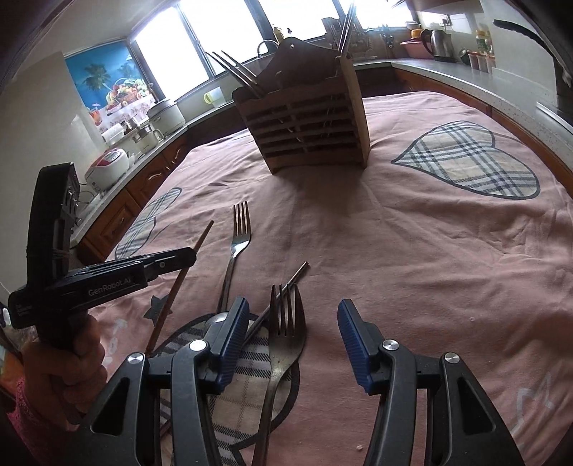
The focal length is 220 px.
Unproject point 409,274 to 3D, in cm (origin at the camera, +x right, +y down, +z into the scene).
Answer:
(8.2, 2.0, 13.6)

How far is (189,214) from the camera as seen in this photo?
318mm

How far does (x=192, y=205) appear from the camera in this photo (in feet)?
1.107

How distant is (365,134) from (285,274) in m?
0.207

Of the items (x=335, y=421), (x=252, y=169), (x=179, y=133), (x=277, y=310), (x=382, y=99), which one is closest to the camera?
(x=335, y=421)

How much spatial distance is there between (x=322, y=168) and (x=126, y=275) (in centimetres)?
24.8

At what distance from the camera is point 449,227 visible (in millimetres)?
149

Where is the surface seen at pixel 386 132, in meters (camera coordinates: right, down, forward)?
(0.151, -0.181, 0.293)

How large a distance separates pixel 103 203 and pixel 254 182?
994 millimetres

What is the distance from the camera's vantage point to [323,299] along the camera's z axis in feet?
0.497

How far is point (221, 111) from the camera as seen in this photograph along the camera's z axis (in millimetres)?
1232

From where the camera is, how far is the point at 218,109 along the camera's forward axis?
122.4cm

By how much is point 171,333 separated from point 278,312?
0.372ft

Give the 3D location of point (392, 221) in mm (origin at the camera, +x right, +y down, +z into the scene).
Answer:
(88, -21, 177)

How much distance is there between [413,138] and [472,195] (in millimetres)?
147

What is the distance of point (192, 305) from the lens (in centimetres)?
19.1

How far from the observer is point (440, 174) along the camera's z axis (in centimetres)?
19.2

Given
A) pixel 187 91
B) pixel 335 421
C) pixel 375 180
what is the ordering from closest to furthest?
pixel 335 421
pixel 375 180
pixel 187 91

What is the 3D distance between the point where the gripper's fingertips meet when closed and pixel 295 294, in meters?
0.033

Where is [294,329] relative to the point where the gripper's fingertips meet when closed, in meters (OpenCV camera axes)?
(0.001, 0.020, 0.015)

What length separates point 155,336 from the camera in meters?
0.181

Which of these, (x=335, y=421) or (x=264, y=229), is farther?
(x=264, y=229)

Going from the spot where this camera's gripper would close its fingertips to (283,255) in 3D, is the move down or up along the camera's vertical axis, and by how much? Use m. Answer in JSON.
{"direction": "up", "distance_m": 0.028}

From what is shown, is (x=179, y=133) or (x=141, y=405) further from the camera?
(x=179, y=133)

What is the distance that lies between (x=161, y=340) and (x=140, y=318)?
0.055 meters

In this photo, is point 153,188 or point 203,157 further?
point 153,188

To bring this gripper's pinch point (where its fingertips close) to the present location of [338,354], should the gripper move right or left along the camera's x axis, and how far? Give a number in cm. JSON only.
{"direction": "right", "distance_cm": 2.8}
